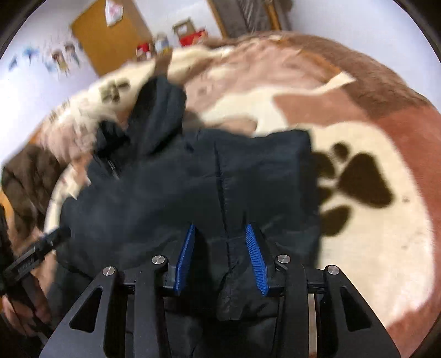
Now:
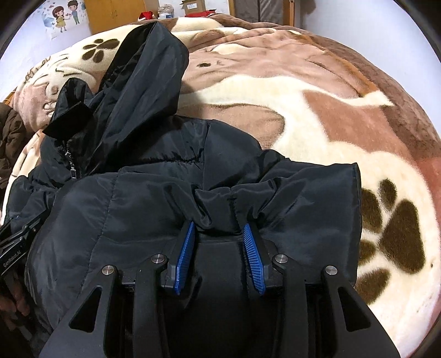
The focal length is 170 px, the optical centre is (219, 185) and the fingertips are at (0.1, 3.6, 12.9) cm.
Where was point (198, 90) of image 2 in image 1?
[200, 114]
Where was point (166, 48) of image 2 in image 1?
[170, 91]
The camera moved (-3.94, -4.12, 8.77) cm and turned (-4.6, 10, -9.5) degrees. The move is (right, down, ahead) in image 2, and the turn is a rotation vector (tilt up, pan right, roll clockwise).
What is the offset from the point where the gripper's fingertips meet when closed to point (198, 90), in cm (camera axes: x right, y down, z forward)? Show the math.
Same point in image 1: (200, 114)
Lens distortion: too large to triangulate
Depth by eye ≈ 24.1 cm
Right of the camera ≈ -3.3 cm
Down from the camera ≈ -15.3 cm
From the fingertips = (right, down, depth) − fingertips = (-3.3, -15.3, 24.1) − (0.1, 3.6, 12.9) = (-3.4, -18.9, 11.2) cm
Would the fingertips close on that exact spot? no
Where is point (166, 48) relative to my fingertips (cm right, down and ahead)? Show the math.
Same point in image 1: (170, 91)
Lens distortion: too large to triangulate
Depth by eye ≈ 11.8 cm
Right of the camera ≈ -5.1 cm
Down from the camera ≈ -13.3 cm
From the fingertips = (right, down, depth) − fingertips = (-5.1, -13.3, 11.8) − (0.1, 3.6, 12.9) = (-5.2, -16.9, -1.1) cm
Would the fingertips close on that exact spot? no
